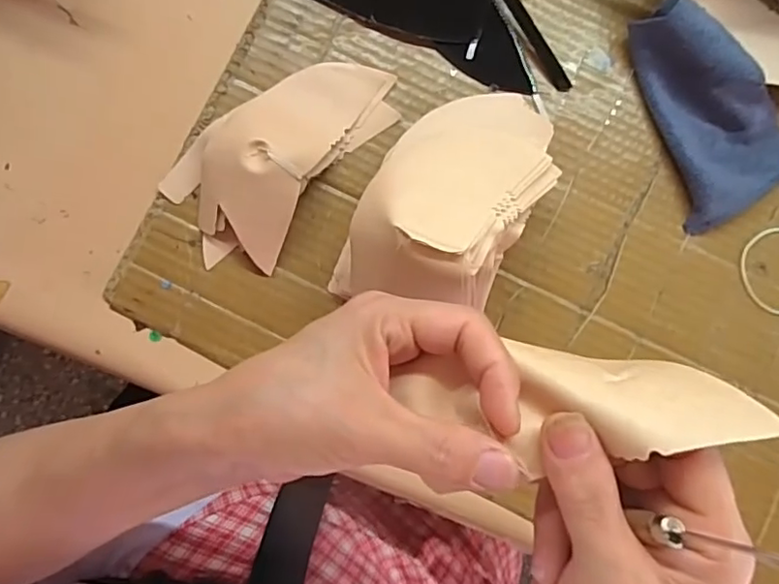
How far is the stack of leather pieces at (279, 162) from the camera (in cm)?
36.5
